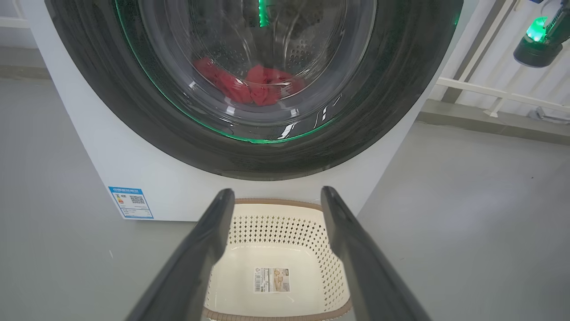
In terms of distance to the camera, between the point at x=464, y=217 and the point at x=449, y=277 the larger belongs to the point at x=464, y=217.
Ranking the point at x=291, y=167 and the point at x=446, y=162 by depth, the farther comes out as the point at x=446, y=162.
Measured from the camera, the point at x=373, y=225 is sixty-seven centimetres away.
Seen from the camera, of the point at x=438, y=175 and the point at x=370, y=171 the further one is the point at x=438, y=175.
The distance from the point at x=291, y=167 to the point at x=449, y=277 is fifty-eight centimetres.
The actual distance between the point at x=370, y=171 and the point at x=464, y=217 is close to sixty-four centimetres.
